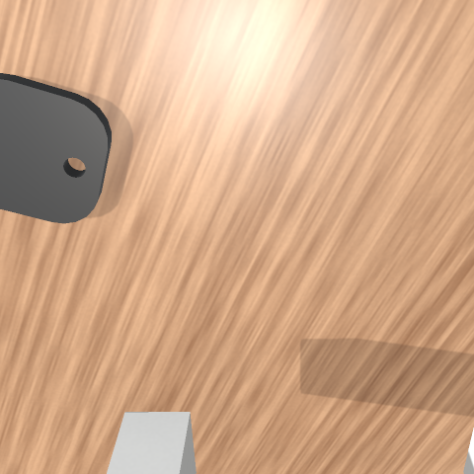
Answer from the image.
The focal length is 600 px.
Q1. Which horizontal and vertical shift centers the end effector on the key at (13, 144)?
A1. Go 5.8 cm to the left and 5.2 cm up.

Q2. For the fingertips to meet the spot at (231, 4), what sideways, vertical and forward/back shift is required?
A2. Estimate: 1.8 cm to the left, 7.5 cm up and 2.6 cm forward.

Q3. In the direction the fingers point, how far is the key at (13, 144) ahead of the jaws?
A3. I'd say 2.2 cm.

